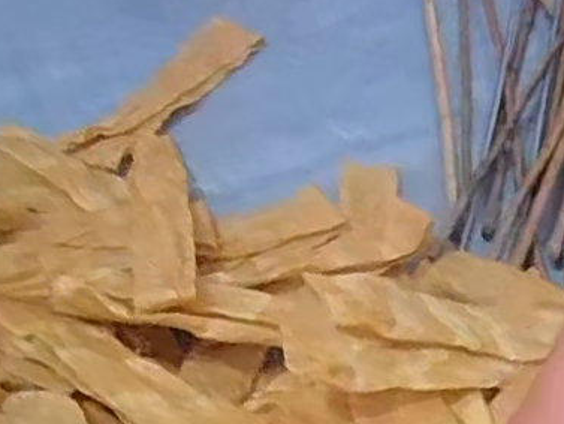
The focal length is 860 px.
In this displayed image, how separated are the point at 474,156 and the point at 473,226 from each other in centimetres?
12.8

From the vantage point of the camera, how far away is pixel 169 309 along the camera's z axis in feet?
2.634

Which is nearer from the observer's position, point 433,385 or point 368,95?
point 433,385

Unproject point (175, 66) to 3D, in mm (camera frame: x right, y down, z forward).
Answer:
(-143, -195, 1188)

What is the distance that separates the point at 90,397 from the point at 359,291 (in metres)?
0.260

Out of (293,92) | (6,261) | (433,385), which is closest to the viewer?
(433,385)

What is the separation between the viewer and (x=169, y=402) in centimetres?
73.6

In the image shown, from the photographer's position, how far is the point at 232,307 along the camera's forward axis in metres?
0.836

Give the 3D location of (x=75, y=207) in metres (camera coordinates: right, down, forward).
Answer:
(-0.250, -0.004, 1.052)

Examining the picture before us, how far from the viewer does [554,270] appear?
3.390 ft

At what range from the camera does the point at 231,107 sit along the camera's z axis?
1.243 meters

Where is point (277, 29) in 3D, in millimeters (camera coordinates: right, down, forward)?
(-6, -280, 1351)

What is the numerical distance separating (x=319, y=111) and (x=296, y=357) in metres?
0.656

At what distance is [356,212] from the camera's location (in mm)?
1073

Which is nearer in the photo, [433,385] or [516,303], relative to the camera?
[433,385]

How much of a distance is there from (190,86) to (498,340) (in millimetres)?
593

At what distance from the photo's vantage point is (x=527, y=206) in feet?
3.565

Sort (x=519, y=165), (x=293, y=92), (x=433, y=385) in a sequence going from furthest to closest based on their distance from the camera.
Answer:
(x=293, y=92)
(x=519, y=165)
(x=433, y=385)

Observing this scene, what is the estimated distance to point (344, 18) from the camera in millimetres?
1387

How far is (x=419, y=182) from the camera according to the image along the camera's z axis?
1127 millimetres

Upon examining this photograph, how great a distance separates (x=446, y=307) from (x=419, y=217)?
0.259 m

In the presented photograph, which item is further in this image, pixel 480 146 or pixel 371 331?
pixel 480 146

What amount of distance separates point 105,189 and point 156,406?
0.421 m
